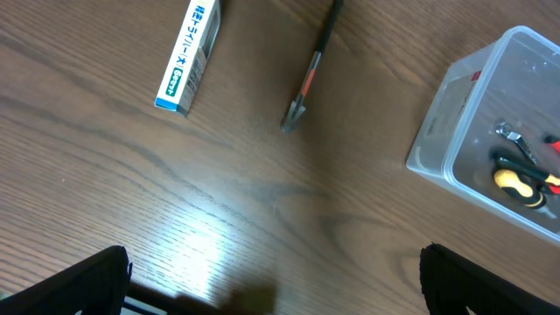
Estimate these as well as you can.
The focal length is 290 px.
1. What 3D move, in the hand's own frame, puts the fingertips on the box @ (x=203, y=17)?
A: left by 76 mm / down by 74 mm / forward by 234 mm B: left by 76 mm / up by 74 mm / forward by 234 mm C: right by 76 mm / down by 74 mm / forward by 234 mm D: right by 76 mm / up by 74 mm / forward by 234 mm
B
